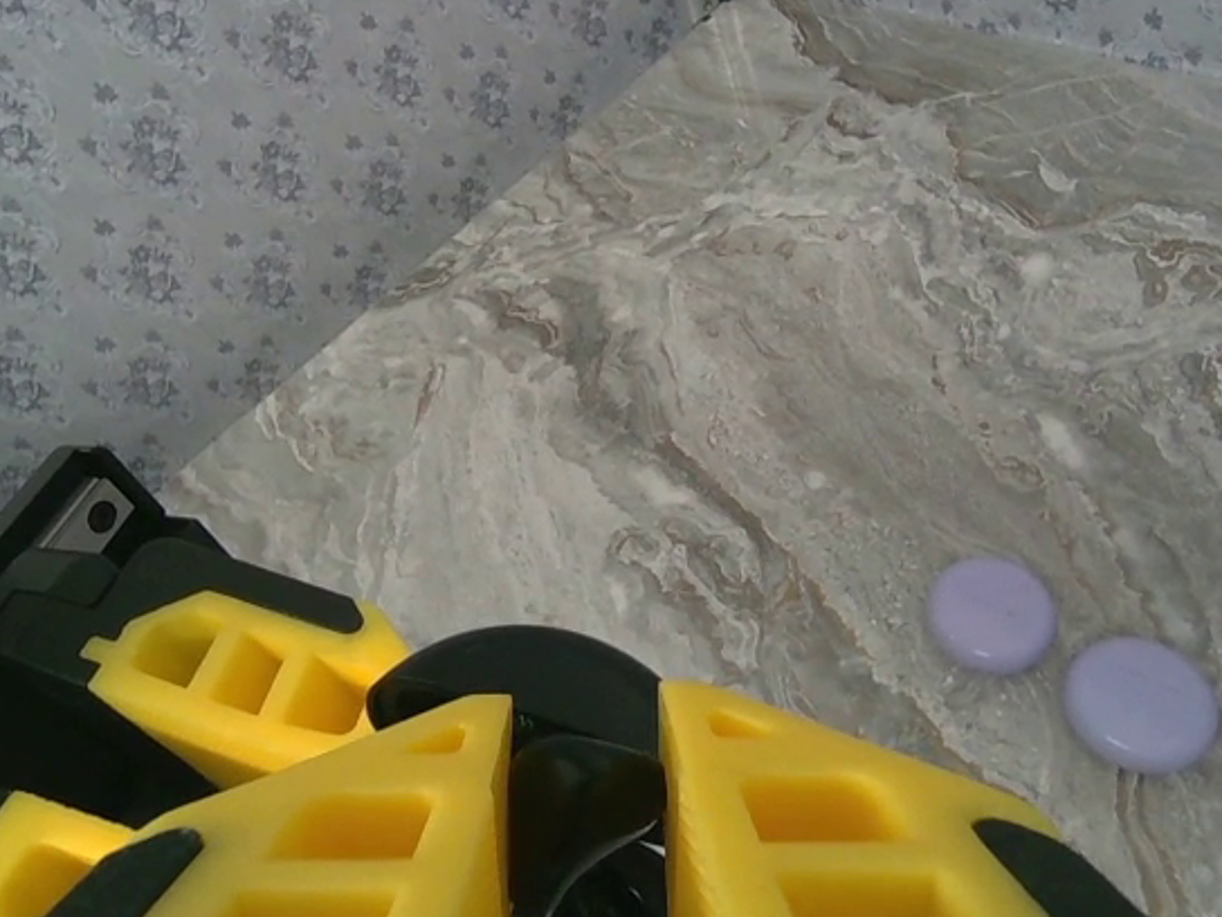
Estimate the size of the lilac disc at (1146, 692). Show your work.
Physical size ≈ 4.9 cm
Edges: (1112, 762), (1169, 648)
Size in the image = √((1169 − 1112)² + (762 − 648)²) = 127 px
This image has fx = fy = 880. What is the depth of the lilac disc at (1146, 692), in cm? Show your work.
Depth = focal length × physical size / size in the image = 880 × 4.9 / 127 = 34.0 cm
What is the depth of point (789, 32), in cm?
68.2
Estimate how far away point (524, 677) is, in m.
0.106
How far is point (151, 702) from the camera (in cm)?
12.4
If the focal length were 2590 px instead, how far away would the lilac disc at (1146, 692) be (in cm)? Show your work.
Depth = focal length × physical size / size in the image = 2590 × 4.9 / 127 = 99.9 cm
